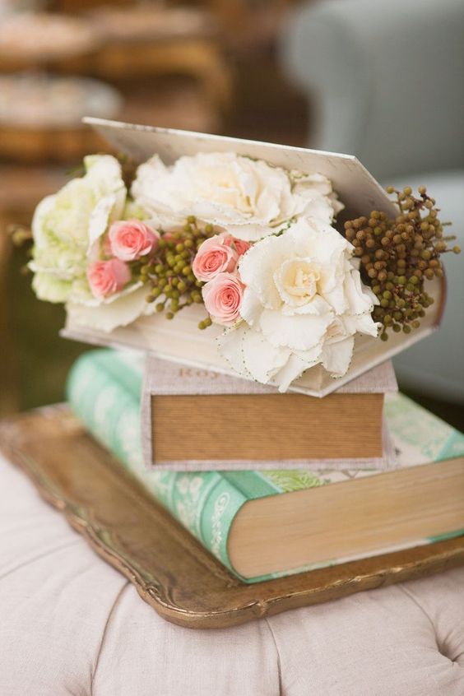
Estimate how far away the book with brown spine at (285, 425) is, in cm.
124.4
